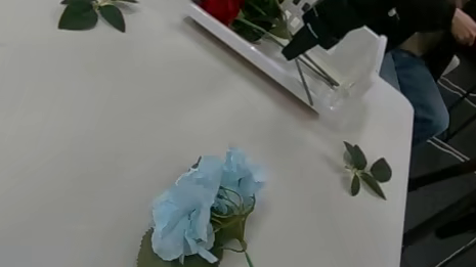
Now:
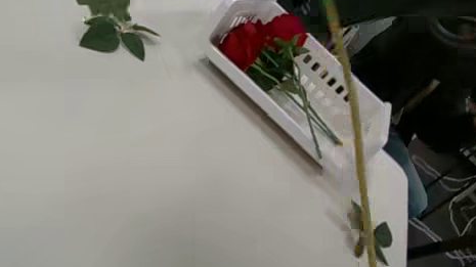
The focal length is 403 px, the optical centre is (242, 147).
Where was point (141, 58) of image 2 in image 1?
[122, 29]
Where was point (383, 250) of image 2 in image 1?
[381, 185]
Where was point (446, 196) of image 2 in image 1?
[472, 114]
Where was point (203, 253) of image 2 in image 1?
hidden
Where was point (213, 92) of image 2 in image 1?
[199, 52]
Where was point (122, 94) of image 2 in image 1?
[105, 71]
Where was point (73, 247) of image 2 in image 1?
[70, 223]
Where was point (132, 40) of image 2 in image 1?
[111, 12]
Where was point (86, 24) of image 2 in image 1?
[62, 4]
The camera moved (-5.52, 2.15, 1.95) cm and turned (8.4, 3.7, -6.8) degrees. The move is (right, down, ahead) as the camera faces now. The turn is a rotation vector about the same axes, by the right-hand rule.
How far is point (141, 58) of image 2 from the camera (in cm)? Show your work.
In image 1: (122, 29)
Lens distortion: small
With the camera's turn undone = (122, 29) rotated by (-8.4, -3.7, 6.8) degrees = (109, 75)
Shift in x = 109 − 141 = -32 px
Pixels from centre = 109 − 242 = -133 px
Depth = (focal length × move right − pixels from centre × move ahead) ÷ shift = (403 × (-5.52) − (-133) × 1.95) ÷ (-32) = (-2224.56 − (-259.35)) ÷ (-32) = -1965.21 ÷ (-32) = 61.4 cm
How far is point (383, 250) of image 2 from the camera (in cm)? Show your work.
In image 1: (381, 185)
Lens distortion: small
With the camera's turn undone = (381, 185) rotated by (-8.4, -3.7, 6.8) degrees = (347, 259)
Shift in x = 347 − 383 = -36 px
Pixels from centre = 347 − 242 = 105 px
Depth = (focal length × move right − pixels from centre × move ahead) ÷ shift = (403 × (-5.52) − 105 × 1.95) ÷ (-36) = (-2224.56 − 204.75) ÷ (-36) = -2429.31 ÷ (-36) = 67.5 cm
